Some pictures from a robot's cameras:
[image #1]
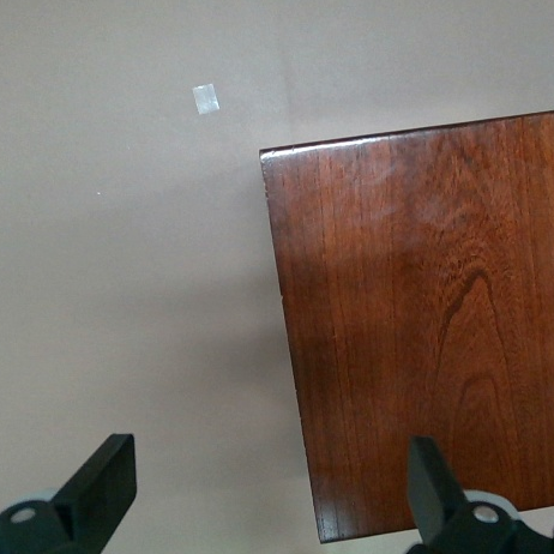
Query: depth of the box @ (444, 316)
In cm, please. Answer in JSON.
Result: {"result_cm": 37.2}
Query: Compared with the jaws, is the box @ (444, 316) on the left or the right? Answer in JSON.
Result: {"result": "right"}
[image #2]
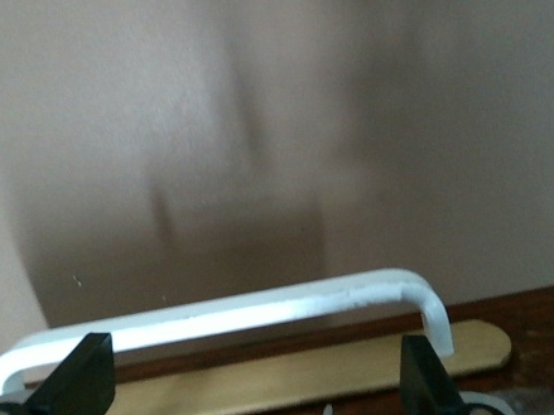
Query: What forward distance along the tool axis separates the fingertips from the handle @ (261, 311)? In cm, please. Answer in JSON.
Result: {"result_cm": 0.9}
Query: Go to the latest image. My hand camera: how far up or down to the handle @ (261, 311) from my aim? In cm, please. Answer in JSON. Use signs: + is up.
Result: {"up_cm": 0.9}
